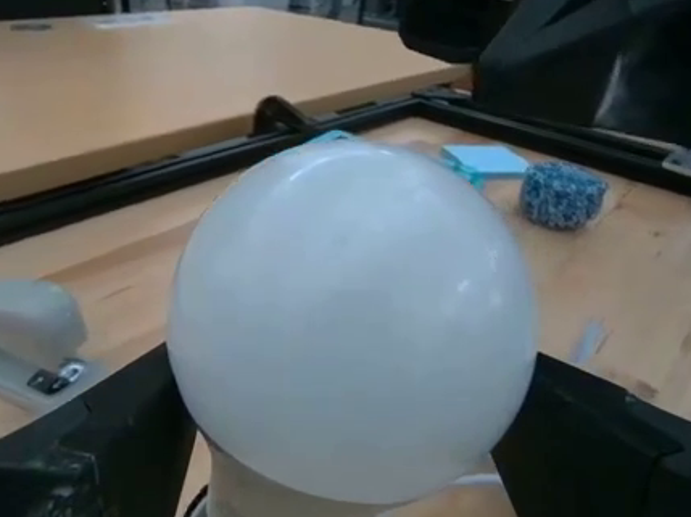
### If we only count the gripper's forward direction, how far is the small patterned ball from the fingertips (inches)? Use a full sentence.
For the fingertips to be even with the small patterned ball, the arm must advance 11.8 in.

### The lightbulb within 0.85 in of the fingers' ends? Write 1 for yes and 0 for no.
0

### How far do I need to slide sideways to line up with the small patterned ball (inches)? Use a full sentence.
In the left-right direction, the small patterned ball is displaced from the claw by 7.7 in right.

